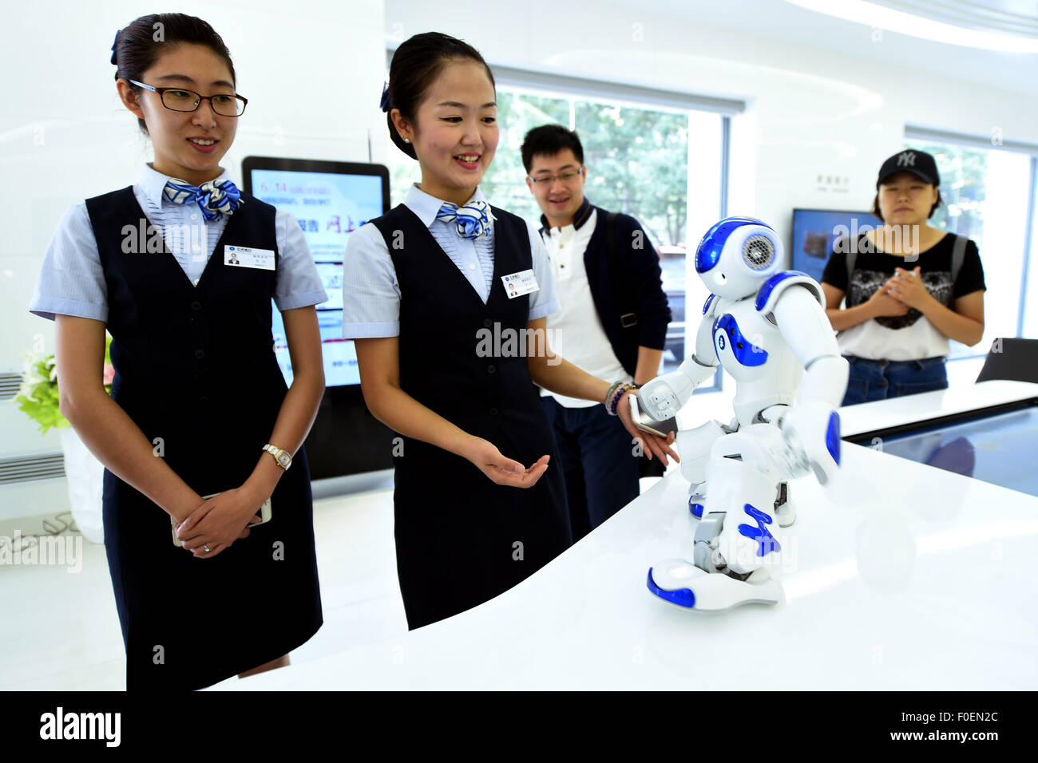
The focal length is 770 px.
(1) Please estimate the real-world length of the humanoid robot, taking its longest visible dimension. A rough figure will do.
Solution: 0.50 metres
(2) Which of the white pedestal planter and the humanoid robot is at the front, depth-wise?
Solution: the humanoid robot
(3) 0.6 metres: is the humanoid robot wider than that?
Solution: no
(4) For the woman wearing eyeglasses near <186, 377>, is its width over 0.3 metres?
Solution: yes
